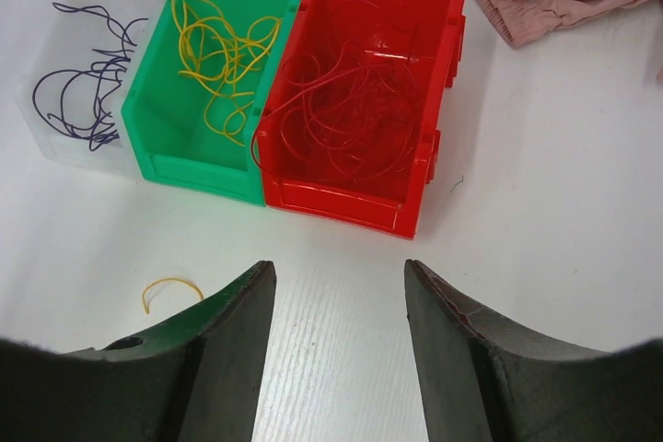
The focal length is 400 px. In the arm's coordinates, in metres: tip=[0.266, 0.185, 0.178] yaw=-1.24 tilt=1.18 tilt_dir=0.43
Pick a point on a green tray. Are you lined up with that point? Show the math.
Green tray: at (192, 166)
Where the gripper would land if lowered straight down: (388, 303)
Gap right in the image: about -0.150 m
Gap up in the image: about 0.108 m
Image right, in the arm's axes = (cos(yaw), sin(yaw)) = (cos(-1.24), sin(-1.24)) = (0.325, -0.946)
Image up, in the arm's axes = (-sin(yaw), cos(yaw)) = (0.946, 0.325)
Move = gap right * image right + gap up * image up = -0.150 * (0.325, -0.946) + 0.108 * (0.946, 0.325) = (0.053, 0.177) m
Goal = tip + move = (0.266, 0.185) + (0.053, 0.177) = (0.319, 0.362) m
Length of the move = sqrt(0.053^2 + 0.177^2) = 0.185 m
Lined up (within 0.02 m)? 0.185 >= 0.02, so no
